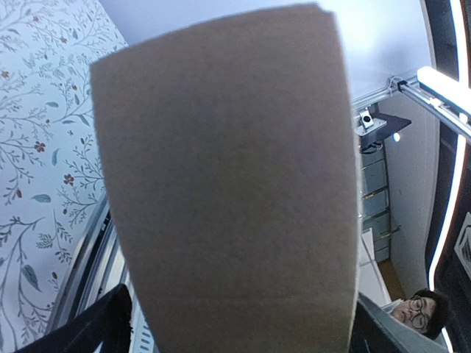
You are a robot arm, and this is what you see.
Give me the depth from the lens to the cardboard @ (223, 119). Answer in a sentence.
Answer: The cardboard sits 0.05 meters from the camera.
